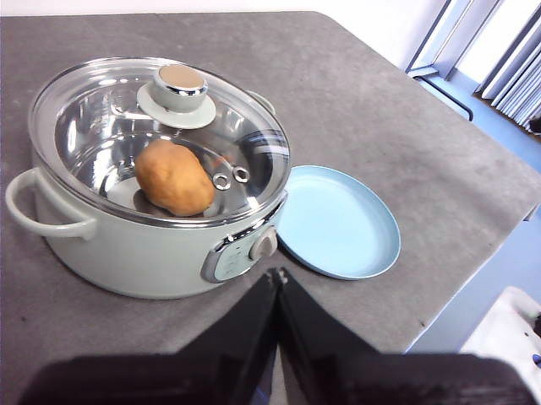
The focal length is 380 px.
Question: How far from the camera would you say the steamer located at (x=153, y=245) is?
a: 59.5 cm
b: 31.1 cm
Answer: b

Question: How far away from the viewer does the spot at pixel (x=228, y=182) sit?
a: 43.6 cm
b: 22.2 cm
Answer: a

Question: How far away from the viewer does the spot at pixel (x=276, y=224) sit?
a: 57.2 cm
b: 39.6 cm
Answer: b

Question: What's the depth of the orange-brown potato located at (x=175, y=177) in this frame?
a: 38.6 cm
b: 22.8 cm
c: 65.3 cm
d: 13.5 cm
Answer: a

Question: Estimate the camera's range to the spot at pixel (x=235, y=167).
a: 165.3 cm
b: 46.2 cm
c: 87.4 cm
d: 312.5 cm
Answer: b

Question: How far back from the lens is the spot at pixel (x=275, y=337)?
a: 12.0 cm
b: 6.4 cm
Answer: a

